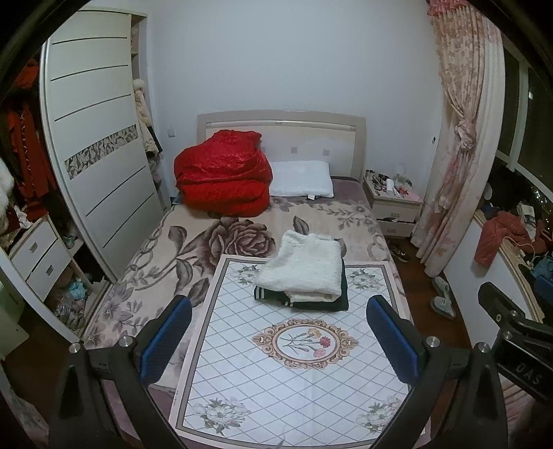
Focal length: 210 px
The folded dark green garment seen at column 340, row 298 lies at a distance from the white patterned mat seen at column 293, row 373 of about 35.0 centimetres.
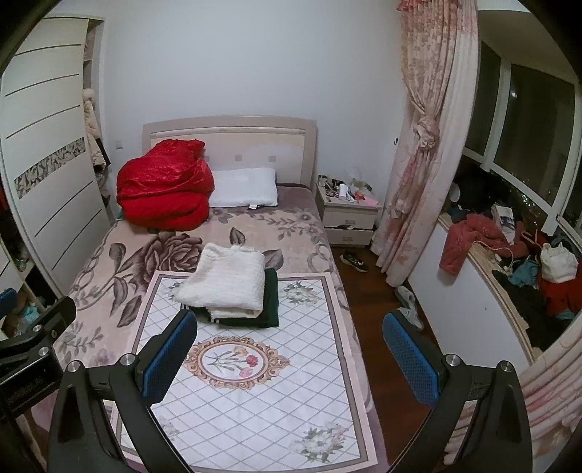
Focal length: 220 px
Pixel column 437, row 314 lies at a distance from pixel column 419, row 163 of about 117.5 centimetres.
